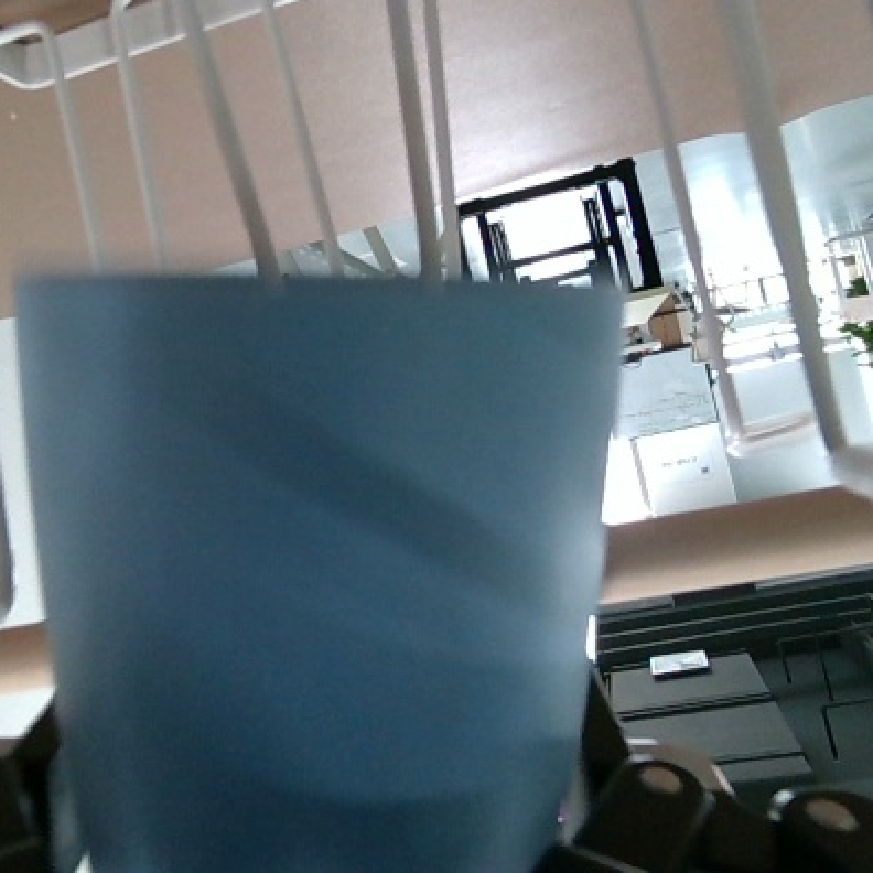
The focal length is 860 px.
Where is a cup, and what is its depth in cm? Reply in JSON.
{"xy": [325, 585], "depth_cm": 9.5}
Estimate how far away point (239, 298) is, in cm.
8.9
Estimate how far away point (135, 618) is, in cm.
9.8
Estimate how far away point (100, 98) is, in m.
0.29
